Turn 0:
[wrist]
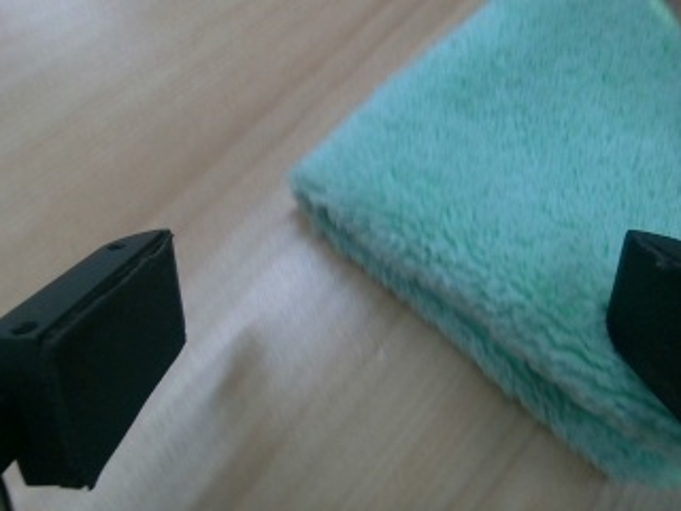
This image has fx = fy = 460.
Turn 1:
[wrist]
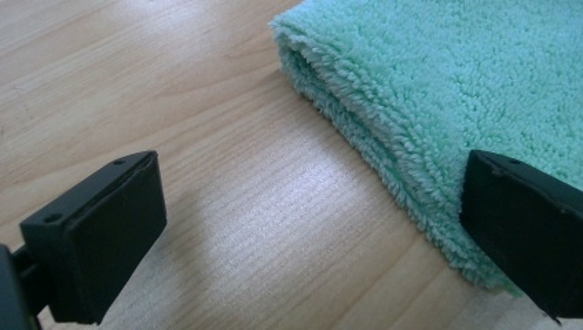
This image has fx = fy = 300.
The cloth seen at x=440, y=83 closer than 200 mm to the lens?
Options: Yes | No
Yes
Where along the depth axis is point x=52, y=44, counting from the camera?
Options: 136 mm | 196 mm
136 mm
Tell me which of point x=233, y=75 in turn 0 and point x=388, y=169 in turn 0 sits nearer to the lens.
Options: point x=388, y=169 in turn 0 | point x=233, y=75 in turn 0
point x=388, y=169 in turn 0
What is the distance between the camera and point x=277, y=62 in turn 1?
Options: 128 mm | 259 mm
128 mm
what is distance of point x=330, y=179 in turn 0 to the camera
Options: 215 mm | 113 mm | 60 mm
113 mm
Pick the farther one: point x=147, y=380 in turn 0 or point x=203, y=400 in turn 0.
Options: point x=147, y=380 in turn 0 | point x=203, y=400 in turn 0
point x=203, y=400 in turn 0
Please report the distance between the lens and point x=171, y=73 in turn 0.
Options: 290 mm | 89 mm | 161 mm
161 mm
